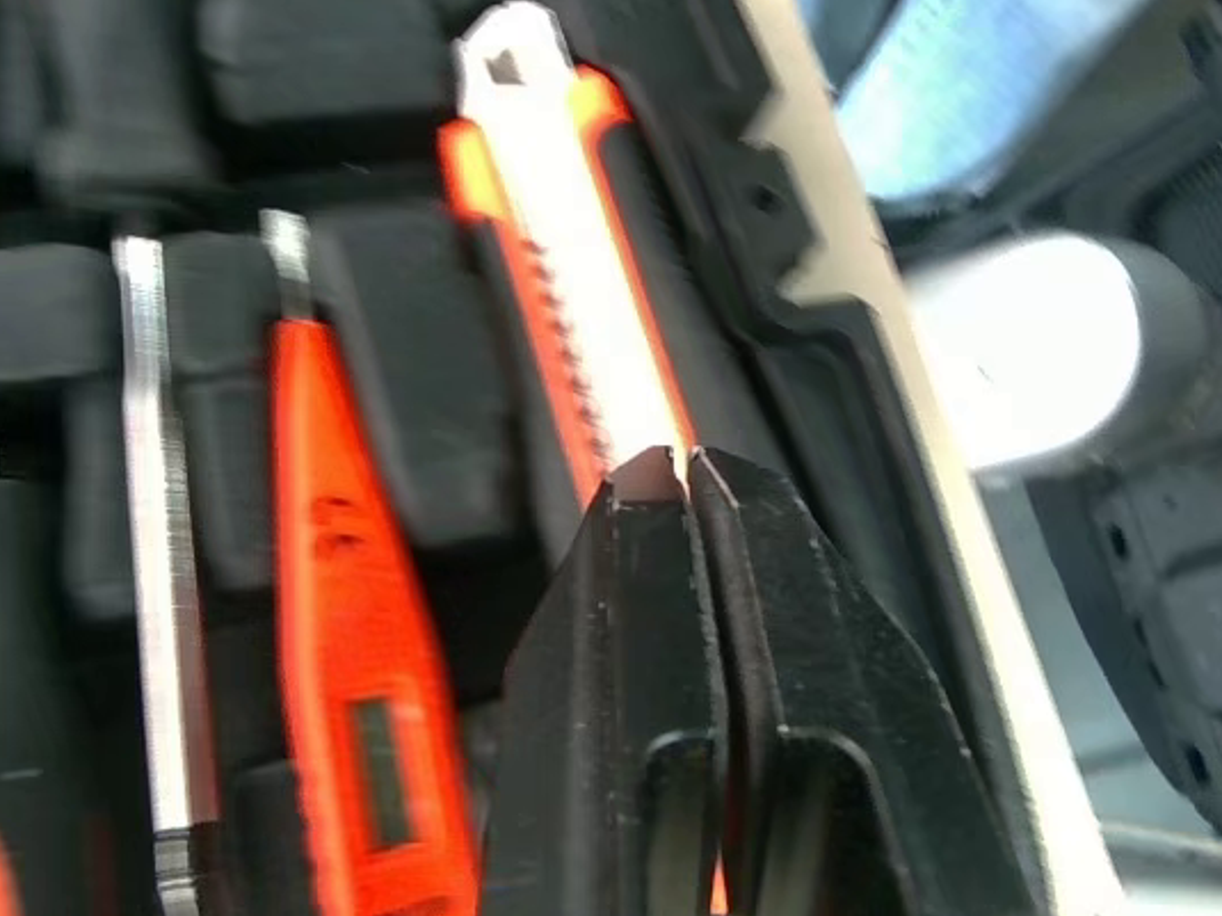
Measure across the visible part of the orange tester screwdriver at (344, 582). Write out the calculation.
True span ≈ 1.7 cm
Endpoints: (277, 594), (414, 570)
Apparent span = sqrt((414 - 277)^2 + (594 - 570)^2) = 139 px
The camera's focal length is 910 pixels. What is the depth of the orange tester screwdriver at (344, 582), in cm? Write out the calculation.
Depth = focal length * true span / apparent span = 910 * 1.7 / 139 = 11.1 cm
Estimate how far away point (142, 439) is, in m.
0.114
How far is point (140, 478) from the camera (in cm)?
11.2
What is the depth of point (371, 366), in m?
0.121
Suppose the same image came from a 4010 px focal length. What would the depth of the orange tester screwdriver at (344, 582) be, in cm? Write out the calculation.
Depth = focal length * true span / apparent span = 4010 * 1.7 / 139 = 49.0 cm
